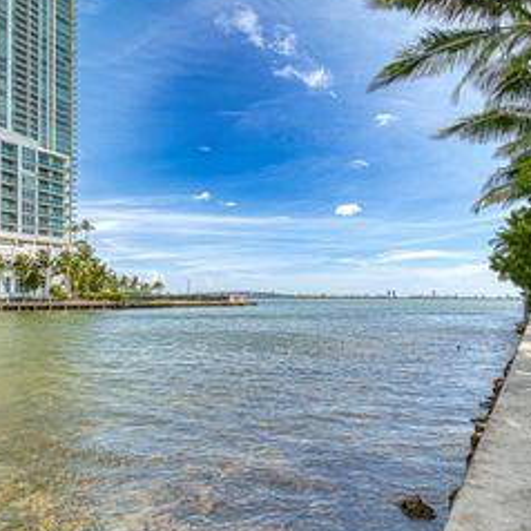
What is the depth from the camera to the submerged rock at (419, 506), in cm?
486.7
